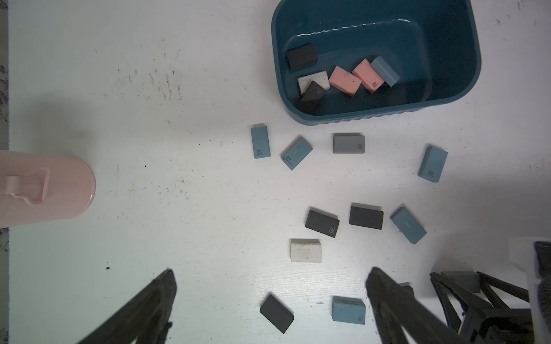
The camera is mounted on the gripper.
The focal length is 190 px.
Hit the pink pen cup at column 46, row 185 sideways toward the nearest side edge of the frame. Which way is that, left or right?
Left
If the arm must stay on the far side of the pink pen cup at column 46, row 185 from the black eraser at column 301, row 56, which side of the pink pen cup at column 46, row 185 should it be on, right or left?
Left
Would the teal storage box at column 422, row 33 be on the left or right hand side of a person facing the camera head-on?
Left
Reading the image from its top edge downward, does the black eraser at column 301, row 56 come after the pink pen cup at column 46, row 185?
No
